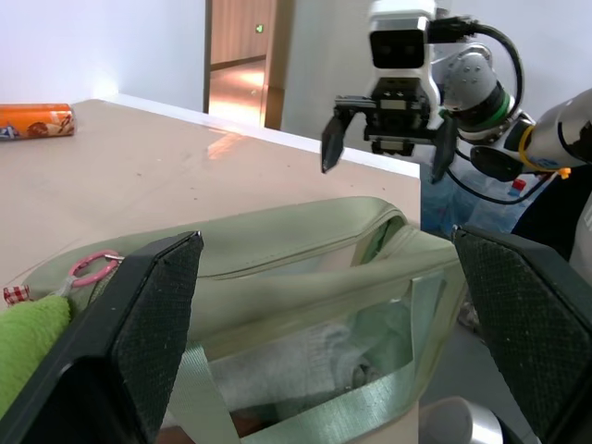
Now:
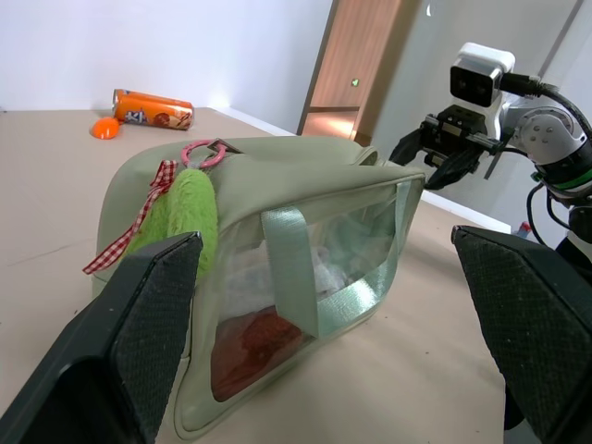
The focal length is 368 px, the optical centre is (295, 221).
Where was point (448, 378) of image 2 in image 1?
hidden
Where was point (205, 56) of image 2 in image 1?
[73, 42]
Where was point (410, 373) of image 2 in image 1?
hidden
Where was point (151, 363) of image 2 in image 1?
on the gripper
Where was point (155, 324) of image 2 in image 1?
on the gripper
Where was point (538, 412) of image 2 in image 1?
on the gripper
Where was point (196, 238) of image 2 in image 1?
on the gripper
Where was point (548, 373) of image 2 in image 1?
on the gripper
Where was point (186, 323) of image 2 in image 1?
on the gripper
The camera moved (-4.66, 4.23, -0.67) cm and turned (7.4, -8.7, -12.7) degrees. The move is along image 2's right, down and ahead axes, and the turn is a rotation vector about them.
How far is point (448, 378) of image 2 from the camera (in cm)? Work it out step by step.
In image 1: hidden, so can't triangulate
Estimated depth: about 31.3 cm
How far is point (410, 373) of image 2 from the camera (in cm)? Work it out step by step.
In image 1: hidden, so can't triangulate
Estimated depth: about 30.6 cm
